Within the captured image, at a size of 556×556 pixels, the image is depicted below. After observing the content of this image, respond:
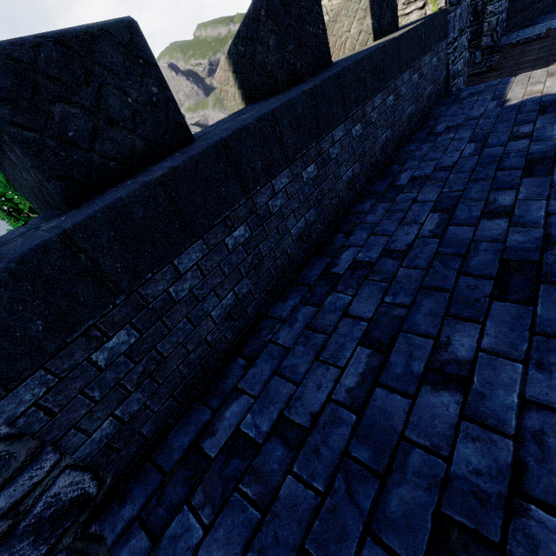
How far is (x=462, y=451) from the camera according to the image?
1.57 m

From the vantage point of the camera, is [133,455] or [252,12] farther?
[252,12]

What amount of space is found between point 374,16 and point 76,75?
550 cm

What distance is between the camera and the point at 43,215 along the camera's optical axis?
2.41 meters

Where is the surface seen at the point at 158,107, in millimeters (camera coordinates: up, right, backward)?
(1528, -1069, -2488)

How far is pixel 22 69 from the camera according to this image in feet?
5.96

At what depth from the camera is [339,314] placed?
2.67m

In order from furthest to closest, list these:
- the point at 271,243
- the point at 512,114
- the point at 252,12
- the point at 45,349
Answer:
1. the point at 512,114
2. the point at 252,12
3. the point at 271,243
4. the point at 45,349

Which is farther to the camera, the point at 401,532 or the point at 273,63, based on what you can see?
the point at 273,63

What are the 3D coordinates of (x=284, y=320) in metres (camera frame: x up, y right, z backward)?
(-0.44, 0.07, -2.89)

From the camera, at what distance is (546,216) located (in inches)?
108

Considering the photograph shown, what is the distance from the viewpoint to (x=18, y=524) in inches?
64.0

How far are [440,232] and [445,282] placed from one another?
2.81ft

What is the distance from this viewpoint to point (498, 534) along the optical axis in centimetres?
130

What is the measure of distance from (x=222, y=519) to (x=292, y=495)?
461mm

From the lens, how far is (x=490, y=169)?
3672 mm

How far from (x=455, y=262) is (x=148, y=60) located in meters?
3.29

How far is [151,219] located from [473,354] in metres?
2.48

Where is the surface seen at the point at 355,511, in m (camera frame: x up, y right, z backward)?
(-1.28, 0.43, -1.53)

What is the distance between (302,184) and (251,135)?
884 mm

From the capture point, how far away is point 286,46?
11.6 feet

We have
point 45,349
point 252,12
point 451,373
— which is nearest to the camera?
point 45,349

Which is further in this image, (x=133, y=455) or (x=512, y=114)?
(x=512, y=114)
